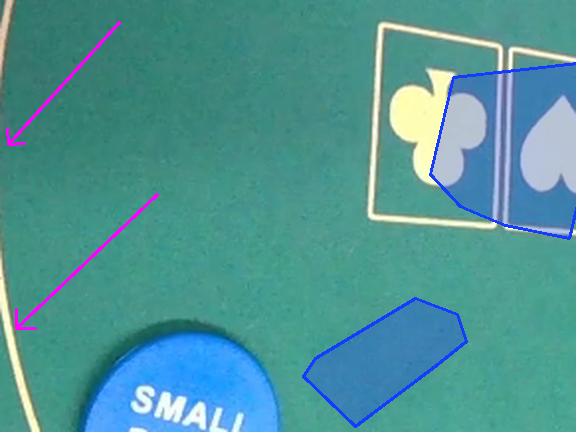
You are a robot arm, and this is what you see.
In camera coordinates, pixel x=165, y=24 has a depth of 7.5 inches.
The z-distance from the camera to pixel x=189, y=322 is 7.7 inches.
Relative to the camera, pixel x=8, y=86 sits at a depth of 7.0 inches.
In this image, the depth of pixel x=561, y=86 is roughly 9.5 inches.
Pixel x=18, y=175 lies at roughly 7.0 inches from the camera.
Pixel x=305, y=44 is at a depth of 8.1 inches.
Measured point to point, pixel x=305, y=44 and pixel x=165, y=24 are 1.5 inches apart.
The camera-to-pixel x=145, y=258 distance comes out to 7.5 inches.
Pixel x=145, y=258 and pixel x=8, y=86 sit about 2.0 inches from each other.
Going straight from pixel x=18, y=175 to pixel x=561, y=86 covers 6.4 inches.
